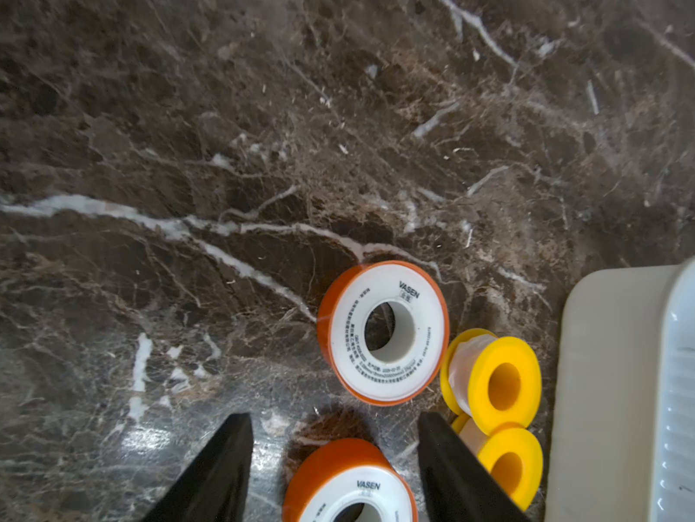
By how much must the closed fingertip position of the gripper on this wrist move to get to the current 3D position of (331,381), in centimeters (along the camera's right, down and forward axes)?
(-0.5, 1.6, 7.7)

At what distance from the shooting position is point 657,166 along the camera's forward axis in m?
0.279

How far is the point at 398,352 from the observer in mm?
167

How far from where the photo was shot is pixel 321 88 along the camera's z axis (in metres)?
0.169

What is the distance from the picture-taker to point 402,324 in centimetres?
17.6

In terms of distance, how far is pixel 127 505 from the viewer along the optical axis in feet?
0.446

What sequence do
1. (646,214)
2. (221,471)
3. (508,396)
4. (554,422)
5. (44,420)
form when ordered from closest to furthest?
(221,471) → (44,420) → (508,396) → (554,422) → (646,214)

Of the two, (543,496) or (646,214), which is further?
(646,214)

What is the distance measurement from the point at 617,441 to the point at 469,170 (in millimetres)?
178

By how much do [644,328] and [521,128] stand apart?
142 millimetres

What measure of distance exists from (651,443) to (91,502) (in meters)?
0.291

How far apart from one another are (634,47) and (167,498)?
419mm

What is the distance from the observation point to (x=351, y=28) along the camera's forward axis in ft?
0.577

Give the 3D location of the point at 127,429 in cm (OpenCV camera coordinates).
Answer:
(-10.7, 7.6, 13.6)

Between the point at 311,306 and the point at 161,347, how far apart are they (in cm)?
7.8

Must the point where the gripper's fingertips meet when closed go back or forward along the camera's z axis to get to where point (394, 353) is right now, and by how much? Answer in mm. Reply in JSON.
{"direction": "forward", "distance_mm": 74}

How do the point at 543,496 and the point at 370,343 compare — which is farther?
the point at 543,496

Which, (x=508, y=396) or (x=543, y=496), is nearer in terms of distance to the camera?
(x=508, y=396)

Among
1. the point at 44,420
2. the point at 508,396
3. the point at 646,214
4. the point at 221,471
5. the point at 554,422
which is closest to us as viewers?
the point at 221,471

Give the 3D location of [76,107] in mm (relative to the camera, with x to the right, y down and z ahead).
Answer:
(-126, -67, 129)

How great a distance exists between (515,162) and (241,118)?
191 mm

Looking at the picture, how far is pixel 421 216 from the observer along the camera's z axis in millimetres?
193

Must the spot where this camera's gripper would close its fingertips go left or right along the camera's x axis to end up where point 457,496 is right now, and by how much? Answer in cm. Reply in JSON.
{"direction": "right", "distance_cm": 2.9}

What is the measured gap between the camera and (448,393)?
198mm

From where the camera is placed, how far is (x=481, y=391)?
178mm

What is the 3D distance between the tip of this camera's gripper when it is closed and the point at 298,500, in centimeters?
8.5

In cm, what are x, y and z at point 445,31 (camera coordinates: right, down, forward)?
(6.5, -14.4, 19.9)
